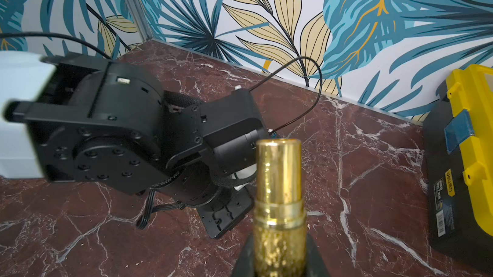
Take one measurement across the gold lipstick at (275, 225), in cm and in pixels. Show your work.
Actual span ≈ 1.8 cm
Edges: (254, 225), (306, 225)
Span in pixels = 306 - 254 = 52 px
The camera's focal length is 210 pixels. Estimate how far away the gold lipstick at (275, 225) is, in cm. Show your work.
Depth = focal length × actual span / span in pixels = 210 × 1.8 / 52 = 7.3 cm
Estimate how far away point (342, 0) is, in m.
0.496
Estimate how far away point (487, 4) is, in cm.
40.6
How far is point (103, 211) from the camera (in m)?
0.382
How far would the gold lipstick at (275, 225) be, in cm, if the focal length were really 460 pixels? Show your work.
Depth = focal length × actual span / span in pixels = 460 × 1.8 / 52 = 15.9 cm
